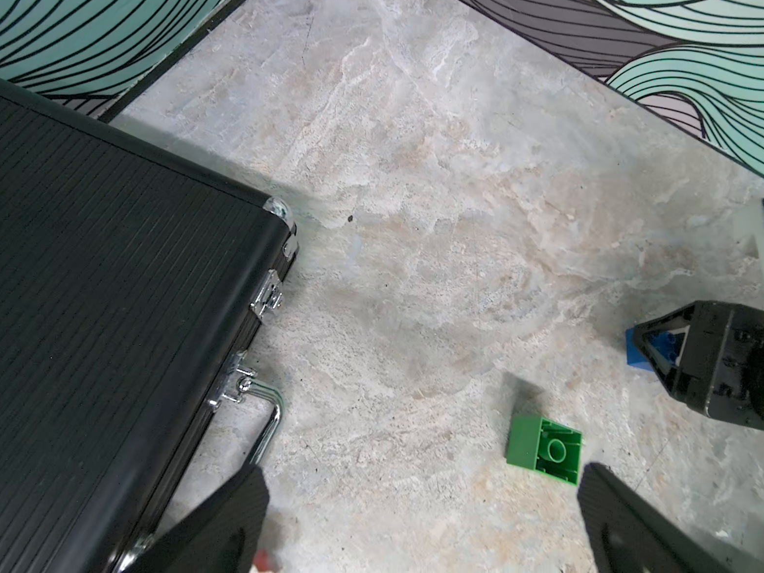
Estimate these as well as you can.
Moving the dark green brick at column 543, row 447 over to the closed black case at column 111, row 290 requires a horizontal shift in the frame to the left.
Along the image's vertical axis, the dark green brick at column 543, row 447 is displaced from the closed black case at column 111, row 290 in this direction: down.
